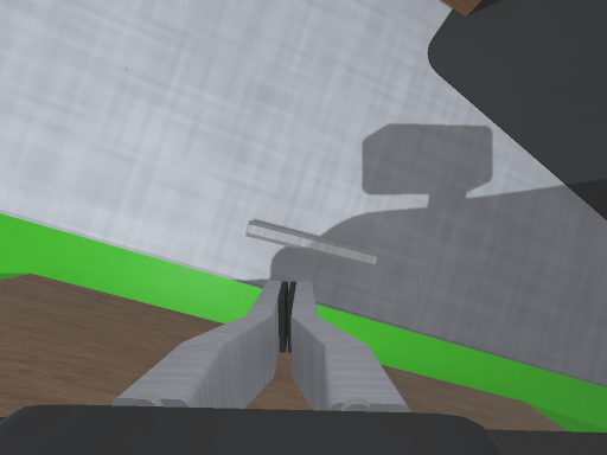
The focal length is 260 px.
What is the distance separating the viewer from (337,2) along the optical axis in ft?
0.416

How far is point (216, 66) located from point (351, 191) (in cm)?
8.6

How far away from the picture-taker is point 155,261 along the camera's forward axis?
69.1cm

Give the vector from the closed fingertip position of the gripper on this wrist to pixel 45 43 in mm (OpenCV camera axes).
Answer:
(-102, -112, -6)

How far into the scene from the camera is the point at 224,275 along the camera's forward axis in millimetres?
120

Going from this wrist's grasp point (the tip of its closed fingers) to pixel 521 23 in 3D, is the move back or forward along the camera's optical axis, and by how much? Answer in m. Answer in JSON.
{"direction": "forward", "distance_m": 0.029}

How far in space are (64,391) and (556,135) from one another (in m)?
0.576

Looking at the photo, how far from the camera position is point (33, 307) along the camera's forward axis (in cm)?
50.9

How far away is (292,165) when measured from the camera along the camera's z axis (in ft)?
0.407

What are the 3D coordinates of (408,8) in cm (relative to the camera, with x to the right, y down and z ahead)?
(5.4, -11.3, 13.3)

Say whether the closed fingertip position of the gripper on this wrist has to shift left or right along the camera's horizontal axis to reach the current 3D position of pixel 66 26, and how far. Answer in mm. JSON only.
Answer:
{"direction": "left", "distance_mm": 94}

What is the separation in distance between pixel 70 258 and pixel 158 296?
0.234 metres

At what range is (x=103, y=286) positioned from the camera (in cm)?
67.1

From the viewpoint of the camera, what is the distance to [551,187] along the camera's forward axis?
0.484ft

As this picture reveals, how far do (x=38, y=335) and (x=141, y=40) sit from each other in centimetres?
56.2

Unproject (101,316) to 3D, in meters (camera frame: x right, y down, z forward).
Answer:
(-0.435, 0.193, 0.553)

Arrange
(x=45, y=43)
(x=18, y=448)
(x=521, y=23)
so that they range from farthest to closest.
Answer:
(x=521, y=23) → (x=45, y=43) → (x=18, y=448)

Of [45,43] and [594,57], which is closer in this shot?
[45,43]

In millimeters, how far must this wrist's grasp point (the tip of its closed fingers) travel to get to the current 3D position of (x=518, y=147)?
153

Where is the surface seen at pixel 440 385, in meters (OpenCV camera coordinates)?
(0.416, 0.480, 0.780)

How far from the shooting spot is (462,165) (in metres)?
0.138

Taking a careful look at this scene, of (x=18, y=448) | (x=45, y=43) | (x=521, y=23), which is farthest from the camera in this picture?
(x=521, y=23)

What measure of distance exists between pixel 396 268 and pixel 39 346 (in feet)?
1.880

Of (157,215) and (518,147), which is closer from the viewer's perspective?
(157,215)

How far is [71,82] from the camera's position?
4.30 inches

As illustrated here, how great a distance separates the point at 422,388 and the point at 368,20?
86.7cm
